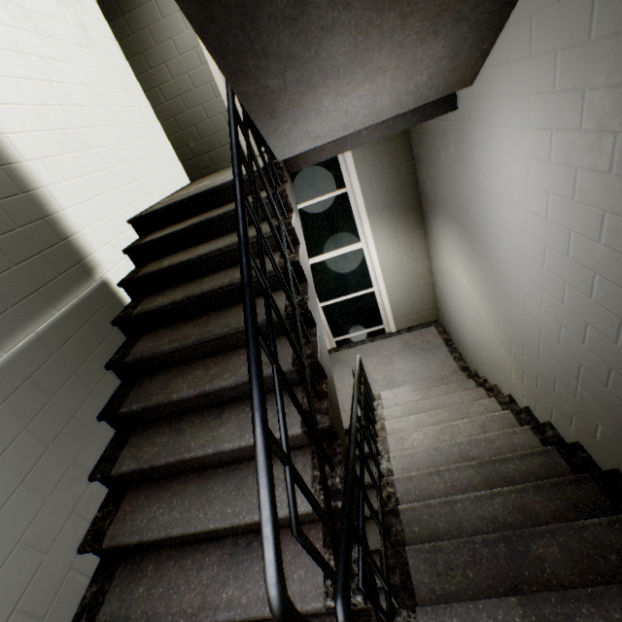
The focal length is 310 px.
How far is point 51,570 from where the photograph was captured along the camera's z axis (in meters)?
1.54

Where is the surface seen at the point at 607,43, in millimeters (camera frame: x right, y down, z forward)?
(1143, -1031, 1197)

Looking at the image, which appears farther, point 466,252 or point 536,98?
point 466,252

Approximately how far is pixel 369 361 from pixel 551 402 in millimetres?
3025

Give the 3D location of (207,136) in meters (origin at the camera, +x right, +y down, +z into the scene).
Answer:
(-1.35, -2.27, 4.05)

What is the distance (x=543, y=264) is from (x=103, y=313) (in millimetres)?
3067

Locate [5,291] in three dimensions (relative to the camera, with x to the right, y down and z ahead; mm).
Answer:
(-1673, -109, 1702)

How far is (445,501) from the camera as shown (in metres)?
2.05

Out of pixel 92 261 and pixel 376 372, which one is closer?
pixel 92 261

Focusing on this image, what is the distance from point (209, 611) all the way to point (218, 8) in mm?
2508

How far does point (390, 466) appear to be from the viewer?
8.91 ft

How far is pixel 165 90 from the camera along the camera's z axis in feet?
12.4

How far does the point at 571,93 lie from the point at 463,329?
3.25m

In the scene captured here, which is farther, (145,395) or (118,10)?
(118,10)

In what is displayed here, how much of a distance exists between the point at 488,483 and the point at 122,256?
11.0 ft

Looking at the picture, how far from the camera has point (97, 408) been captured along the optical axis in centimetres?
203

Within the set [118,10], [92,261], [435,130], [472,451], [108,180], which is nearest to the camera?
[92,261]

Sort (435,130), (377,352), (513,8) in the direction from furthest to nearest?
(377,352)
(435,130)
(513,8)

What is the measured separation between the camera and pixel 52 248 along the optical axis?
205 cm

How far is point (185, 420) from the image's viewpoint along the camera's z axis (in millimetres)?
1961

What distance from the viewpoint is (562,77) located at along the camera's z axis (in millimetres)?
1450

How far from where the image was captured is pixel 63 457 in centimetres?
175

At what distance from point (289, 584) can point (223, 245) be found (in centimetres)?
205
